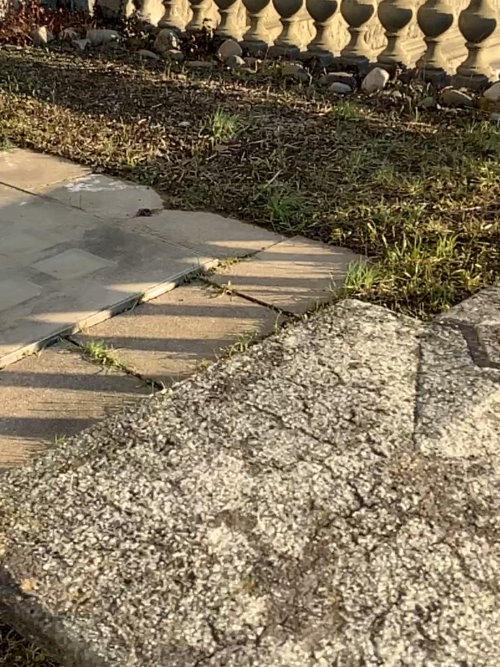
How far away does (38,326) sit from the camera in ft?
8.74

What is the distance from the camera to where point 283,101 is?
4.42m

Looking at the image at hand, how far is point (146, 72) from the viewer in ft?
16.0

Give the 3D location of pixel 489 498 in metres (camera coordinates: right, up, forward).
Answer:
(0.17, -0.12, 0.76)

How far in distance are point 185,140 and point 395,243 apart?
1.21m

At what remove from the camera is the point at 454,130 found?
4.02m

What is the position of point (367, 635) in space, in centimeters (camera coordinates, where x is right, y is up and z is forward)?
(7, -18, 64)

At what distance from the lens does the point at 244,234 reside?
3209 mm

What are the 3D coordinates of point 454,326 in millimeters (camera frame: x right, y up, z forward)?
(198, 7, 1011)

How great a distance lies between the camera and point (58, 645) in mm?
677

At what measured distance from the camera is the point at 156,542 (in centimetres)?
72

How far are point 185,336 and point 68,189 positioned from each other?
117 centimetres

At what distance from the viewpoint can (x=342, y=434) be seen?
0.84 metres

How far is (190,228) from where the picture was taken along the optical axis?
324cm
